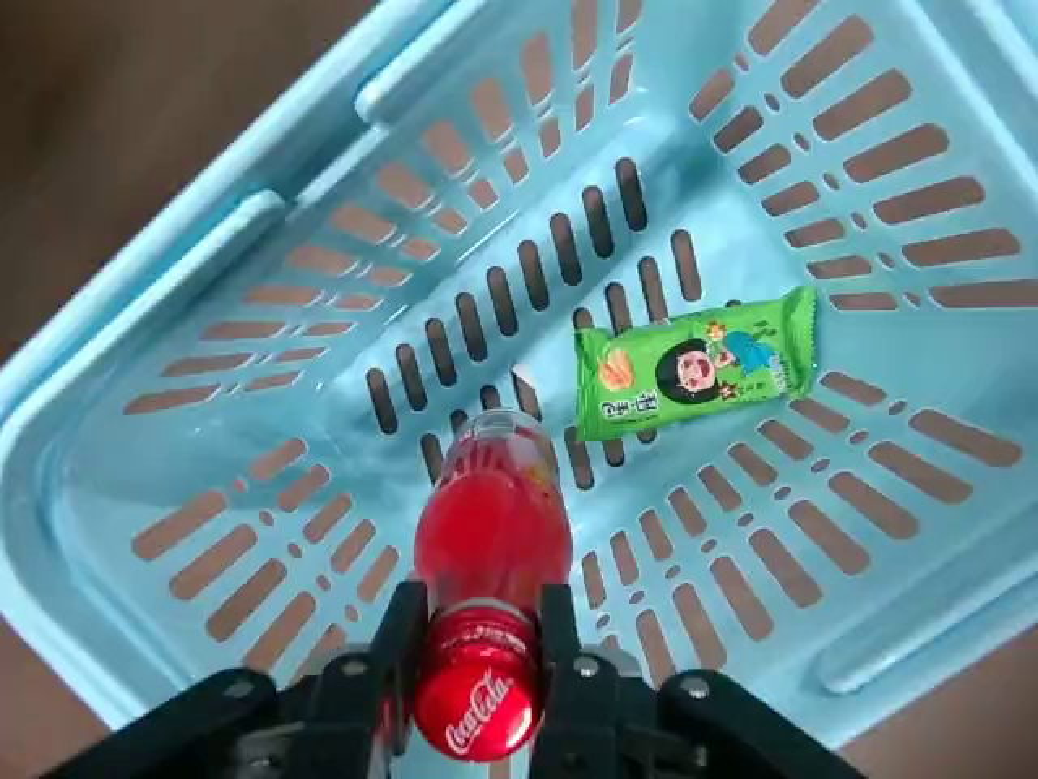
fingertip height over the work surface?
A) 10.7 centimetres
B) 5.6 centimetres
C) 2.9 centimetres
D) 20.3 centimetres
D) 20.3 centimetres
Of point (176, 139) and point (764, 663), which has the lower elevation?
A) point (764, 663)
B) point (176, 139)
B) point (176, 139)
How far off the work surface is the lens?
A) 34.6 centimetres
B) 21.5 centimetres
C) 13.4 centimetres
A) 34.6 centimetres
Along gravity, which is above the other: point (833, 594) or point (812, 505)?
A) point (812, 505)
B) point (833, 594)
B) point (833, 594)
